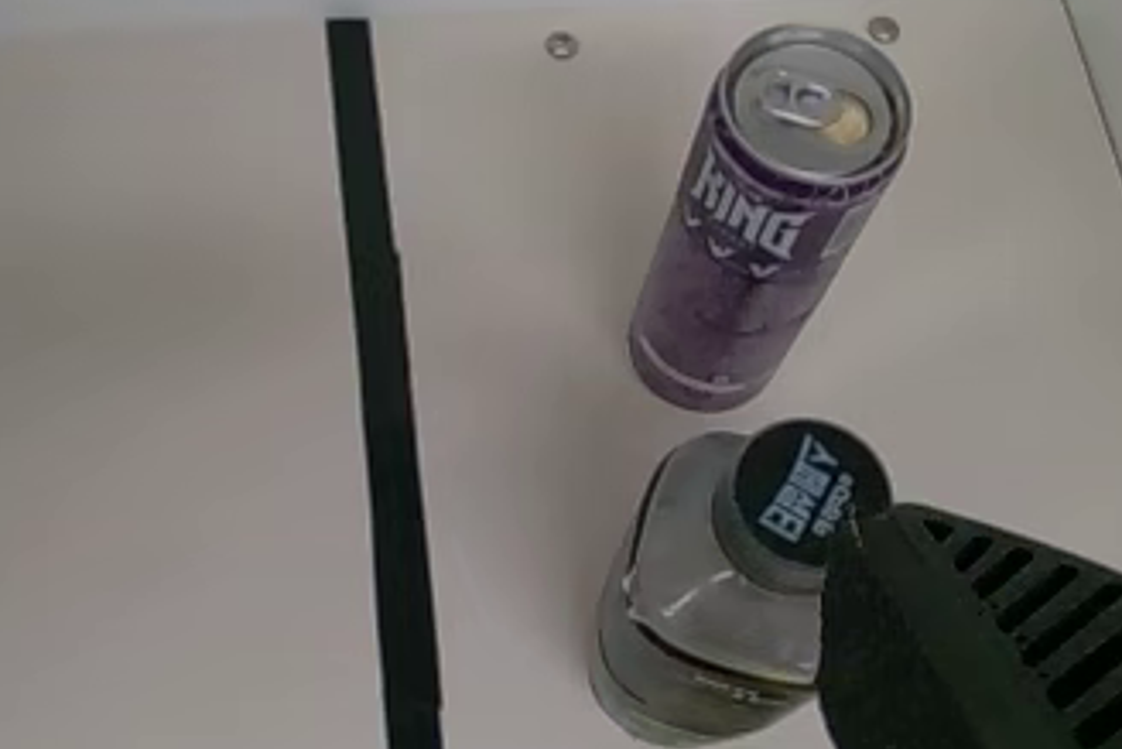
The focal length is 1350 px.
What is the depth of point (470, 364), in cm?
50.5
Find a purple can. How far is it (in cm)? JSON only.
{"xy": [805, 131], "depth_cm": 37.1}
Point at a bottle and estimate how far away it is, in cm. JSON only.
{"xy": [713, 617], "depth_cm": 34.1}
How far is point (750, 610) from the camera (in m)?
0.335
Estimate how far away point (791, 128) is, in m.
0.371
